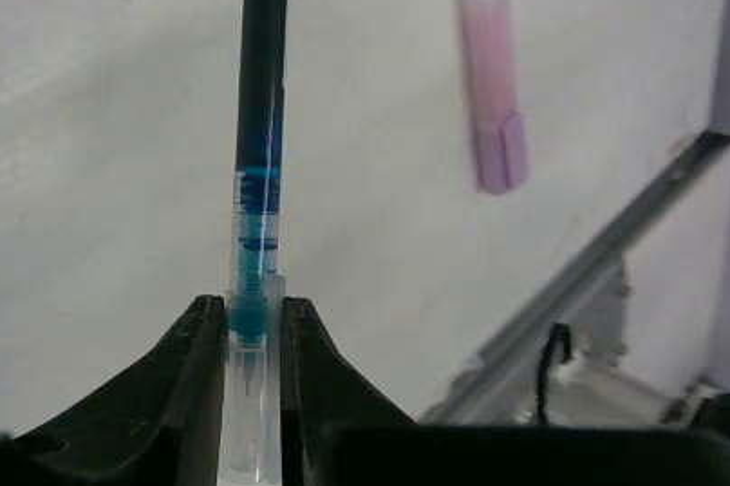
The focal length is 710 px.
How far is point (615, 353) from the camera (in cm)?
54.6
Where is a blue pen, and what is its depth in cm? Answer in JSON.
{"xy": [257, 284], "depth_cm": 14.6}
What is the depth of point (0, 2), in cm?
18.4
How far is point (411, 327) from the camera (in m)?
0.365
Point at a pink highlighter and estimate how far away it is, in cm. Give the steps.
Pixel: (485, 13)
Edges: (466, 78), (513, 73)
Apparent span = √((513 - 466)² + (78 - 73)²) = 47 px
Real span ≈ 2.2 cm
Distance from the camera = focal length · real span / apparent span = 710 · 2.2 / 47 = 33.2 cm
